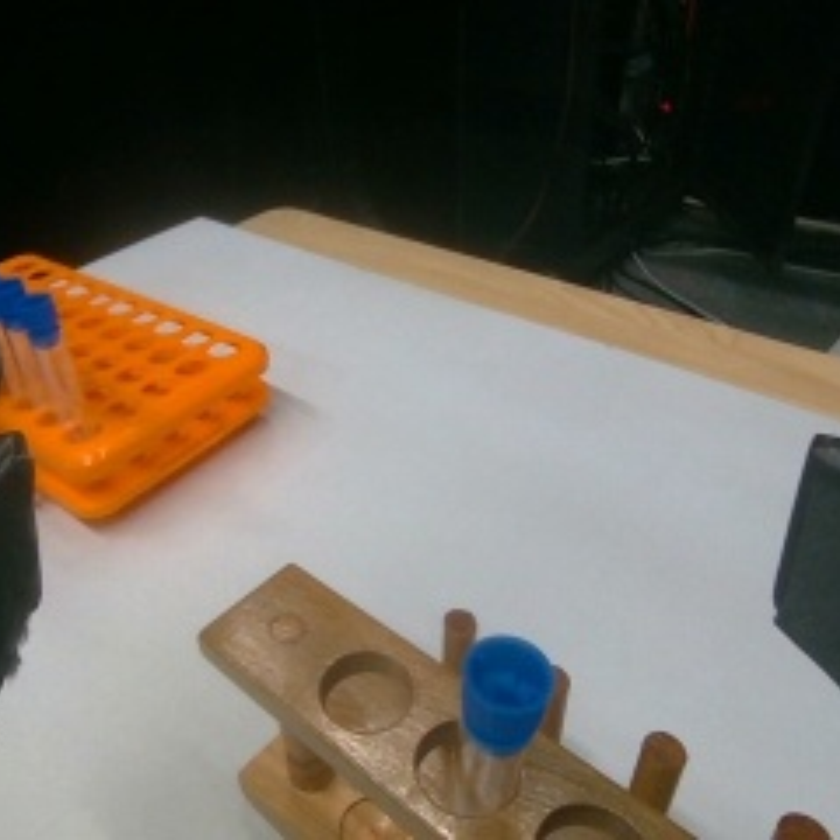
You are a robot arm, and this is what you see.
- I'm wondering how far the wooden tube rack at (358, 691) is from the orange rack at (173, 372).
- 0.23 meters
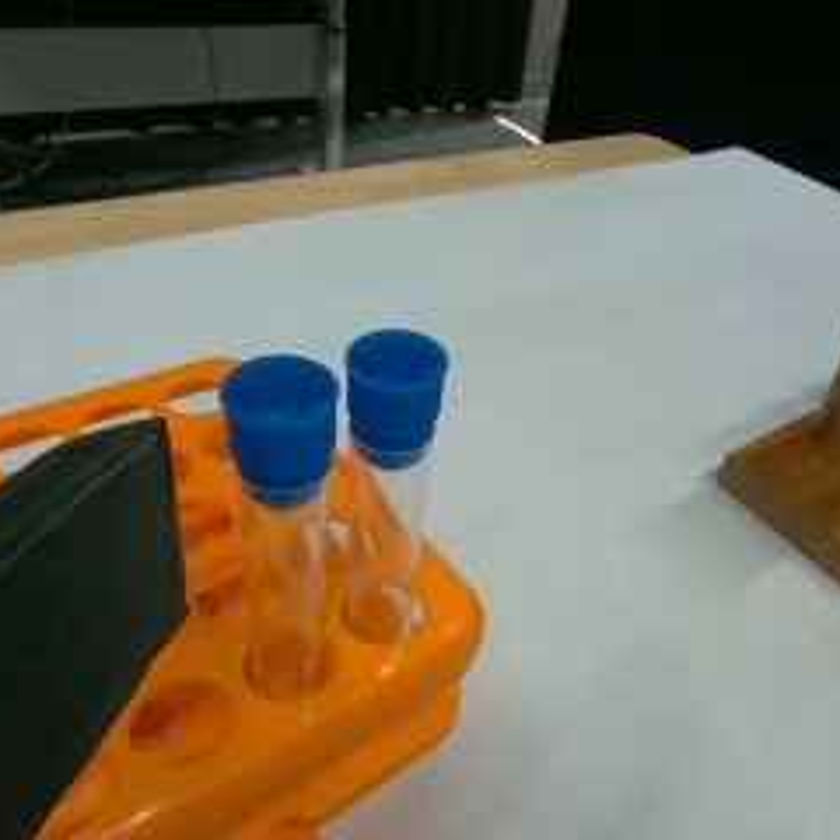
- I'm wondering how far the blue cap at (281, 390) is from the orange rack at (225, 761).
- 0.07 meters
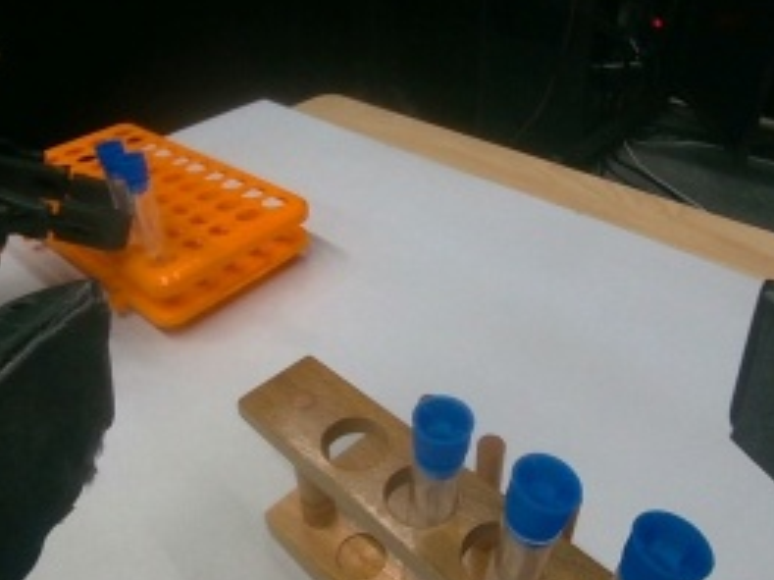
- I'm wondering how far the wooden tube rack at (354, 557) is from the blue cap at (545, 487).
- 0.13 meters
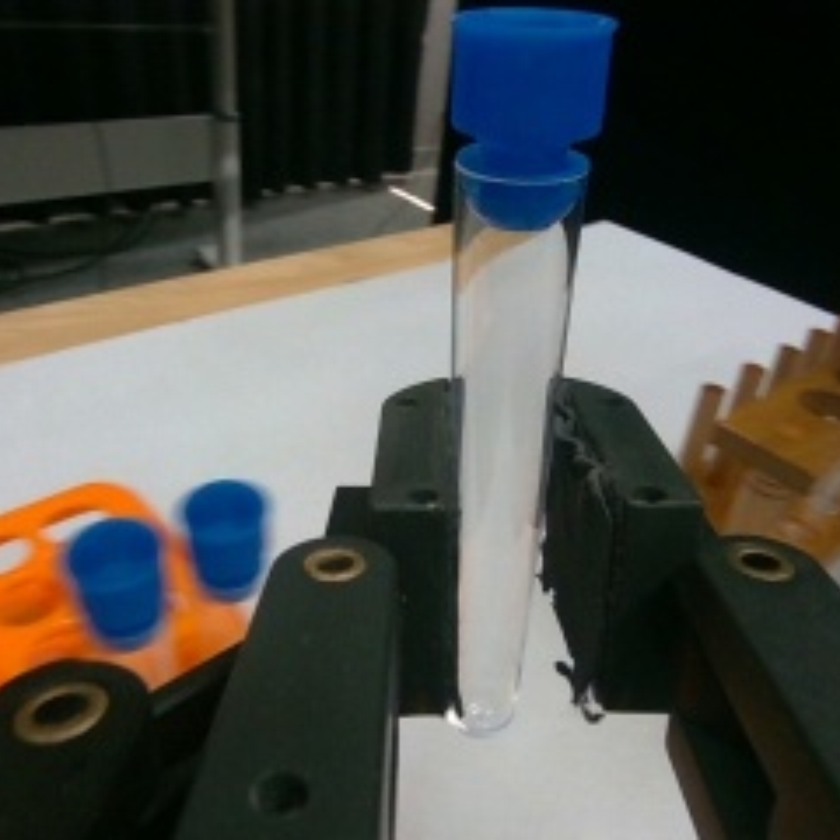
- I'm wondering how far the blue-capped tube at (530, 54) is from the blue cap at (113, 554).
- 0.10 meters
